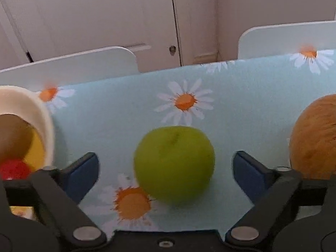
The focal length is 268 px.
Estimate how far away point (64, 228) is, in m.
0.061
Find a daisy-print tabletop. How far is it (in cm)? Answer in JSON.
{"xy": [259, 77], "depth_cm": 25.1}
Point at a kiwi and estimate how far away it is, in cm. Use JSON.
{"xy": [2, 147], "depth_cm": 18.6}
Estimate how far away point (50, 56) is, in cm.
127.1
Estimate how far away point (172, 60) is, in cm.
137.4
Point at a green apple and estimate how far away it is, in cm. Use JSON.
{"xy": [173, 163], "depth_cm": 14.2}
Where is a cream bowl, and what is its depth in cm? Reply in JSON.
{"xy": [40, 113], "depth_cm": 21.1}
